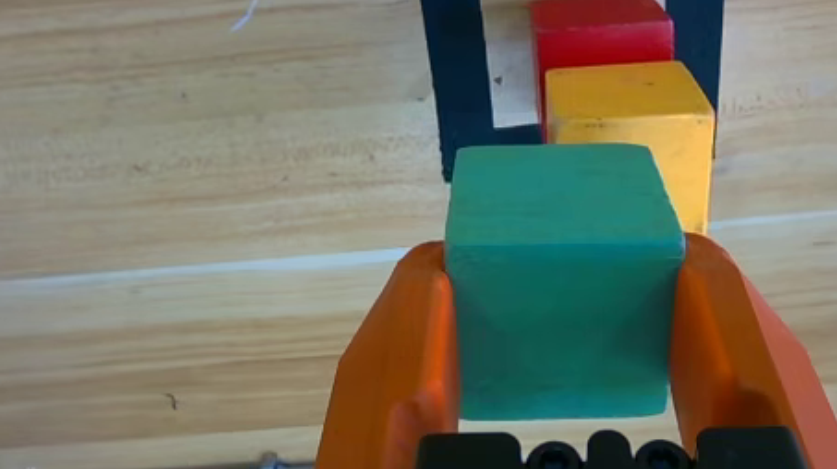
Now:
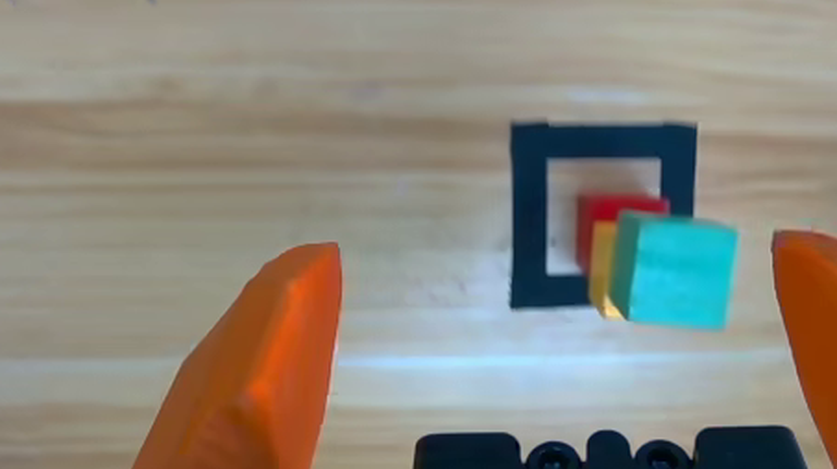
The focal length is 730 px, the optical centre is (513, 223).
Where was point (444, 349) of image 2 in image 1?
[361, 242]
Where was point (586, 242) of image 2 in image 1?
[543, 90]
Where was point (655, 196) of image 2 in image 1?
[656, 1]
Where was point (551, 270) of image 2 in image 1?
[500, 122]
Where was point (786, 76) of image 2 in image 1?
out of view
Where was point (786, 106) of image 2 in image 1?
out of view
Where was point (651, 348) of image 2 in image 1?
hidden
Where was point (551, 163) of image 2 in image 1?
out of view
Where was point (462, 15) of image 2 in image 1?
out of view
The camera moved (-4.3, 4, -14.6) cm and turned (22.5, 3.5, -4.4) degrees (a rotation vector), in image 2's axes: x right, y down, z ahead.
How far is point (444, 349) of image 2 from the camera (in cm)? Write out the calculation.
In image 1: (361, 242)
Lens distortion: small
Corrected for the turn = (361, 242) rotated by (-22.5, -3.5, 4.4) degrees = (284, 535)
Shift in y = 535 - 349 = 186 px
Pixels from centre = 535 - 223 = 312 px
Depth = (focal length × move down - pixels from centre × move ahead) / shift = (730 × 4 - 312 × (-14.6)) / 186 = (2920 - (-4555.2)) / 186 = 7475.2 / 186 = 40.2 cm
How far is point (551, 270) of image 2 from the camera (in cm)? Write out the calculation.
In image 1: (500, 122)
Lens distortion: small
Corrected for the turn = (500, 122) rotated by (-22.5, -3.5, 4.4) degrees = (451, 411)
Shift in y = 411 - 270 = 141 px
Pixels from centre = 411 - 223 = 188 px
Depth = (focal length × move down - pixels from centre × move ahead) / shift = (730 × 4 - 188 × (-14.6)) / 141 = (2920 - (-2744.8)) / 141 = 5664.8 / 141 = 40.2 cm
